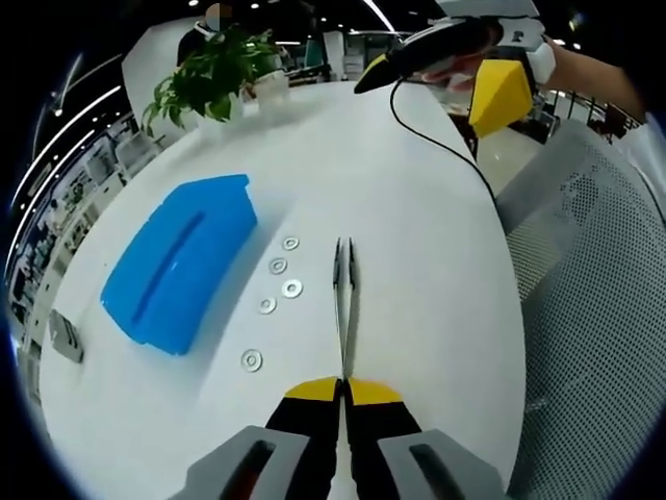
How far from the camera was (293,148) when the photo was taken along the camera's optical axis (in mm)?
322

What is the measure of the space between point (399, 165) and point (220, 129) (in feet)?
1.673

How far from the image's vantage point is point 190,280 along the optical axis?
134 millimetres

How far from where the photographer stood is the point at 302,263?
0.177 m

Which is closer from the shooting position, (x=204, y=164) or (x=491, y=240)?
(x=491, y=240)

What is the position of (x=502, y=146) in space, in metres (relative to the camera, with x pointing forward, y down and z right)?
(2.111, -1.726, 2.185)

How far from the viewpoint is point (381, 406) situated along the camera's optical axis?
0.244 feet

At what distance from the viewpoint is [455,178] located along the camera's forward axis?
24.1cm

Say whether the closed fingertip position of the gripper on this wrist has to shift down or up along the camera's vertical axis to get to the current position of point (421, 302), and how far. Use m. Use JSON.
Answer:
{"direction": "up", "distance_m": 0.036}

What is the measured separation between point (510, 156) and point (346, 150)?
2.938 meters

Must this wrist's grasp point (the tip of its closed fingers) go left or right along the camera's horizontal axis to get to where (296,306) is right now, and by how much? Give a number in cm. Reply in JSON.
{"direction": "left", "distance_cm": 3.9}

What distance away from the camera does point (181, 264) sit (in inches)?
4.78

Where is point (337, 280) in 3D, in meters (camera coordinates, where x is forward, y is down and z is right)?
(0.162, 0.008, -0.006)

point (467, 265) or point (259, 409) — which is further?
point (467, 265)

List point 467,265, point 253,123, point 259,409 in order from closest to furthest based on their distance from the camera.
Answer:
point 259,409, point 467,265, point 253,123

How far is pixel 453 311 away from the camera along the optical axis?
0.142 meters

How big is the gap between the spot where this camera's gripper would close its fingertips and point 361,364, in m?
0.014

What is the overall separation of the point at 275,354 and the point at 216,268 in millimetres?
90

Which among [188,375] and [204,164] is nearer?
[188,375]

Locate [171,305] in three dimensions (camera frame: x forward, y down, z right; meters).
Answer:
(0.115, 0.024, -0.120)

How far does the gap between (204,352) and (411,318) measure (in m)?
0.156

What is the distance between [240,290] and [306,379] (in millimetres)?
91

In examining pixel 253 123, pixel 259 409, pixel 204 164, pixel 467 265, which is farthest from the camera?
pixel 253 123

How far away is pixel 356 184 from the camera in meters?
0.237

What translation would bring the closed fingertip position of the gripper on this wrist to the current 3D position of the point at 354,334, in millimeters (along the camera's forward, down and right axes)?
(24, -16, 2)

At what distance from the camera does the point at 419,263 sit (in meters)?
0.169

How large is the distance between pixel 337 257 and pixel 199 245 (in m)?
0.110
